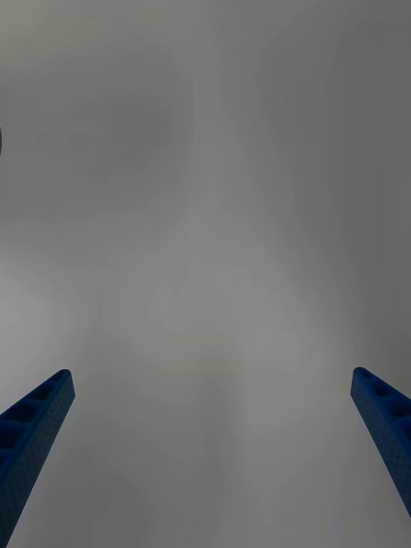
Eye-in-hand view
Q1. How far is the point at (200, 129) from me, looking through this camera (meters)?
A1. Maybe 0.368 meters.

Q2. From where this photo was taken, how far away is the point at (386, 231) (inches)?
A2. Approximately 13.6 inches.

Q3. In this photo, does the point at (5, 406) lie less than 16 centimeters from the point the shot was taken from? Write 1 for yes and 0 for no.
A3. 0

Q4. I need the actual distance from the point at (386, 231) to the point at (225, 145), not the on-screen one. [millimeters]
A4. Roughly 170 millimeters in a straight line.

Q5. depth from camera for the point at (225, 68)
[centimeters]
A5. The camera is 37.7 centimeters from the point at (225, 68).

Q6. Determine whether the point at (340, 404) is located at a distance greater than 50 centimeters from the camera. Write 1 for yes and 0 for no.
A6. 0

